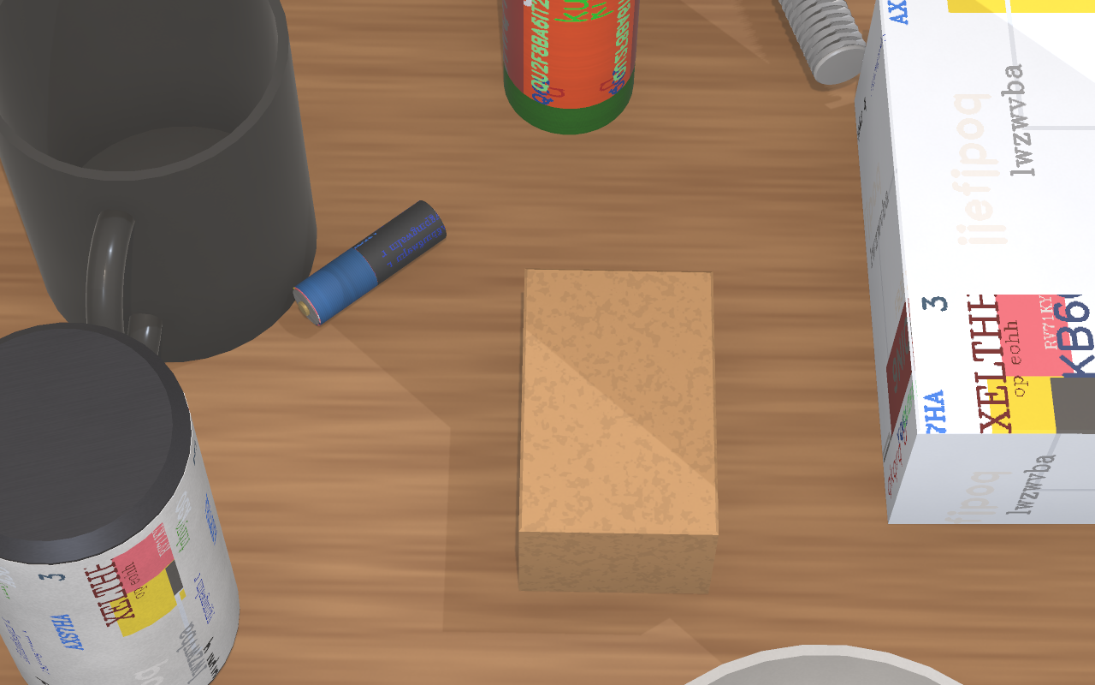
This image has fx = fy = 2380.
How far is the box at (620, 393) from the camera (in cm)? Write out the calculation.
Actual size ≈ 9.3 cm
Endpoints: (617, 592), (623, 270)
Apparent size = √((623 - 617)² + (592 - 270)²) = 322 px
Depth = focal length × actual size / apparent size = 2380 × 9.3 / 322 = 68.7 cm
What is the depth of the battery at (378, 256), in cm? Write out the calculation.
Actual size ≈ 5.2 cm
Endpoints: (301, 309), (438, 215)
Apparent size = √((438 - 301)² + (309 - 215)²) = 166 px
Depth = focal length × actual size / apparent size = 2380 × 5.2 / 166 = 74.6 cm
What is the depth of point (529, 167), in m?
0.763
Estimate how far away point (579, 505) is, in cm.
65.8
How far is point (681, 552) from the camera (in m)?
0.666
